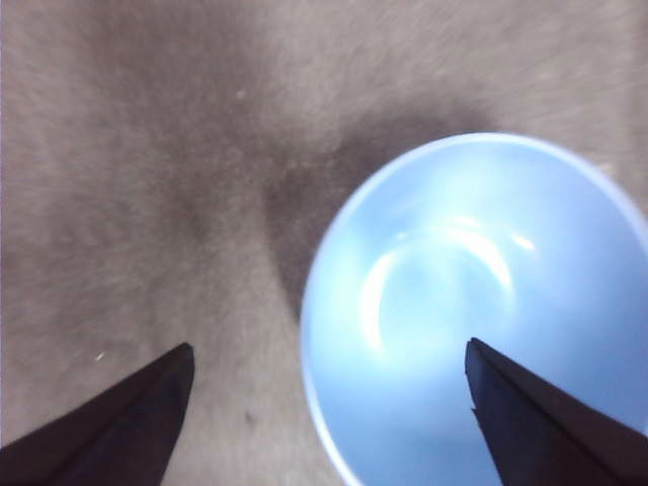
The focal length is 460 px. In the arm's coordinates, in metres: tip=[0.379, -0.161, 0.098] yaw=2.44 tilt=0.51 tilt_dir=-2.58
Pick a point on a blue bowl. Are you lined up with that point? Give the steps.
Blue bowl: at (489, 237)
Going straight down, the gripper lands at: (320, 345)
Error right in the image ≈ 0.076 m
Error up in the image ≈ 0.040 m
Image right, in the arm's axes = (cos(yaw), sin(yaw)) = (cos(2.44), sin(2.44)) = (-0.764, 0.645)
Image up, in the arm's axes = (-sin(yaw), cos(yaw)) = (-0.645, -0.764)
Move = error right × image right + error up × image up = 0.076 × (-0.764, 0.645) + 0.040 × (-0.645, -0.764) = (-0.084, 0.018) m
New position = tip + move = (0.379, -0.161) + (-0.084, 0.018) = (0.295, -0.143) m
Length of the move = √((-0.084)² + 0.018²) = 0.086 m
Lined up (within 0.02 m)? 0.086 ≥ 0.02, so no
